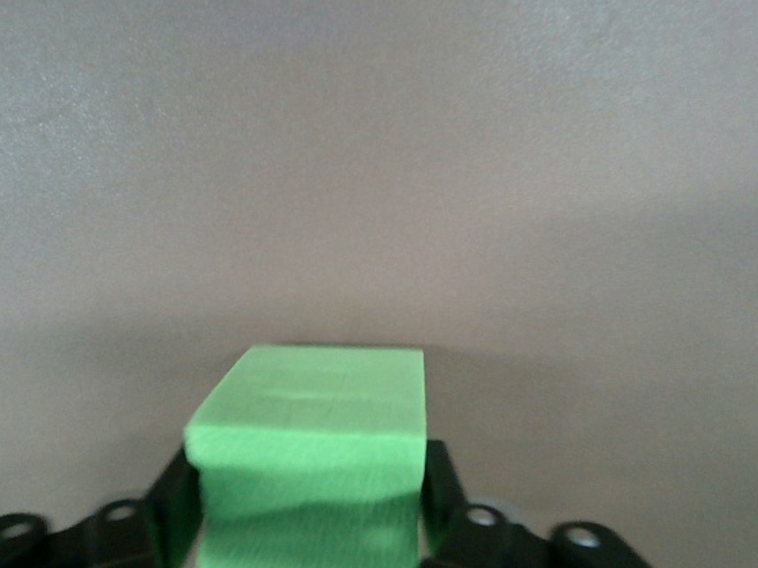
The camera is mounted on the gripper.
Measured from the fingertips, the green block is 4.7 cm away.
